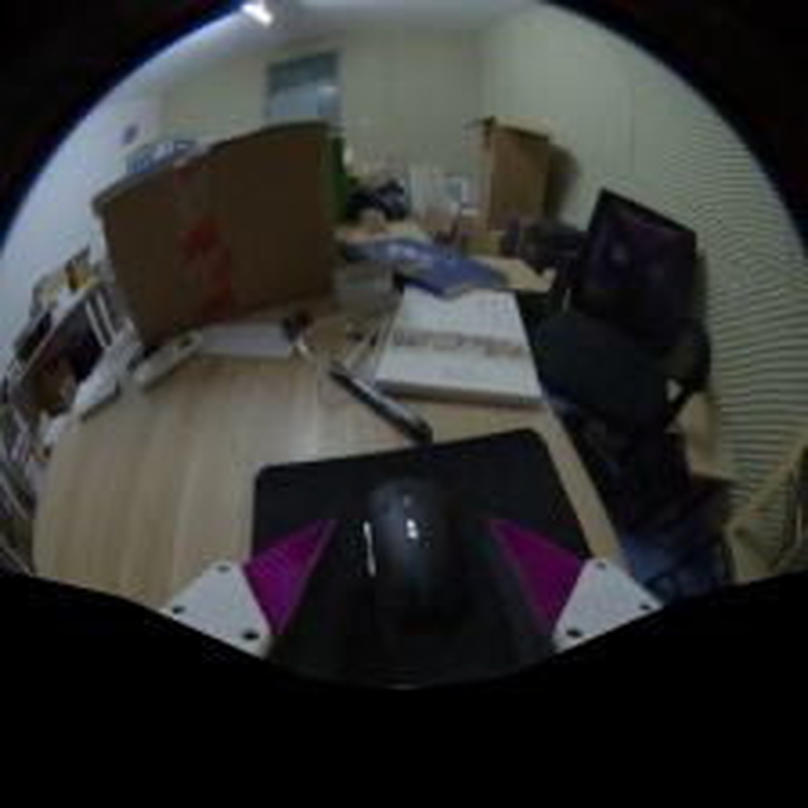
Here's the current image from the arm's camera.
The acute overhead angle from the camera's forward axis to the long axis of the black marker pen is 45°.
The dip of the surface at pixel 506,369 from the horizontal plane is 1°.
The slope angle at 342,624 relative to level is 0°.
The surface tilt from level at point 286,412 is 0°.
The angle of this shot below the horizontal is 45°.
